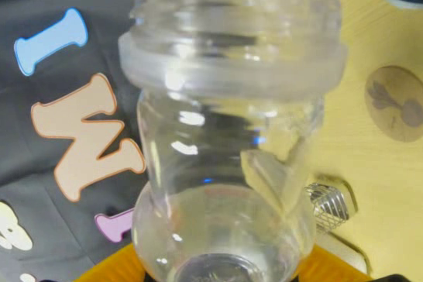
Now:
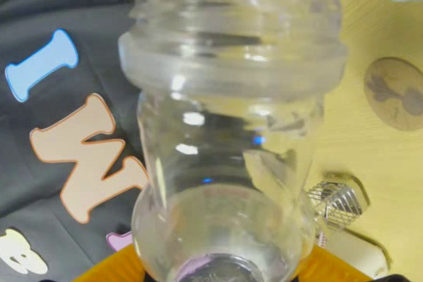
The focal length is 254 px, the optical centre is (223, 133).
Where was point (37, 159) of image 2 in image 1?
[36, 133]
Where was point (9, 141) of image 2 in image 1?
[10, 113]
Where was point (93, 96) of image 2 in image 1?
[98, 75]
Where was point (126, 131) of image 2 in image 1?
[127, 113]
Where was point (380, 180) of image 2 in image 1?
[370, 187]
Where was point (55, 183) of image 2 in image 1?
[50, 158]
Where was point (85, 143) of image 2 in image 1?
[85, 122]
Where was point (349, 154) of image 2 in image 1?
[343, 158]
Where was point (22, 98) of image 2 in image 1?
[28, 72]
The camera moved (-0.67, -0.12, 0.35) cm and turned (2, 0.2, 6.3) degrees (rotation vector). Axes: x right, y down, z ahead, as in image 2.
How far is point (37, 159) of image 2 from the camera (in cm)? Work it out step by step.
Same point in image 1: (36, 133)
Lens distortion: too large to triangulate
Depth ≈ 68.5 cm
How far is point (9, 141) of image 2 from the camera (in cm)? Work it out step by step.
Same point in image 1: (10, 113)
Lens distortion: too large to triangulate
Depth ≈ 67.3 cm
